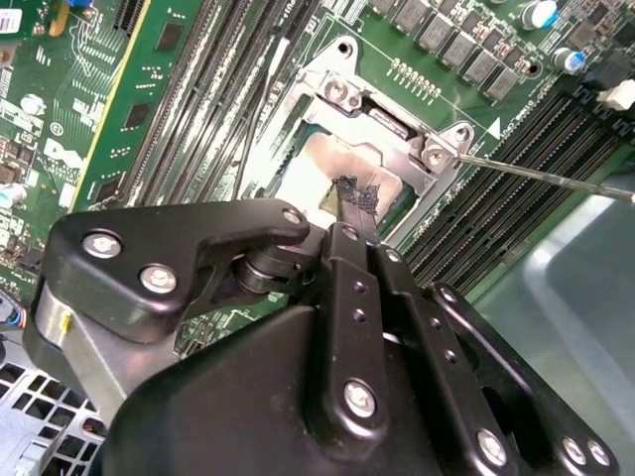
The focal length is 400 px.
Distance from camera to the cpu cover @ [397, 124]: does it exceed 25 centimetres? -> no
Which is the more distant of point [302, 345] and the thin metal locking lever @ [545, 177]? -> the thin metal locking lever @ [545, 177]
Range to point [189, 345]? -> approx. 21 centimetres
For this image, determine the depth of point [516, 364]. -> approx. 10 centimetres
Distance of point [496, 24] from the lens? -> approx. 13 centimetres
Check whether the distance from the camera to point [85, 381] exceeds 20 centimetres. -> no
